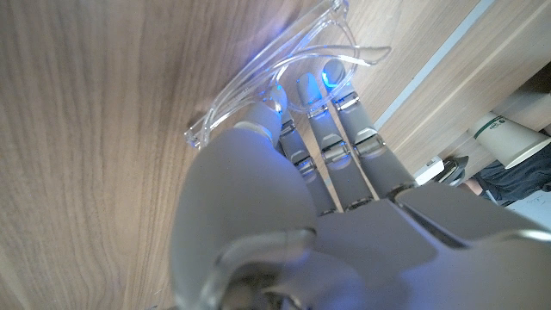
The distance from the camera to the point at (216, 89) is 5.7 in.
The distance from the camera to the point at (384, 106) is 9.2 in.
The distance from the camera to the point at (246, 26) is 4.9 in.
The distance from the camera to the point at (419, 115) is 10.9 in.
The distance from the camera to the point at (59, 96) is 4.5 in.
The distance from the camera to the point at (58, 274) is 9.0 in.
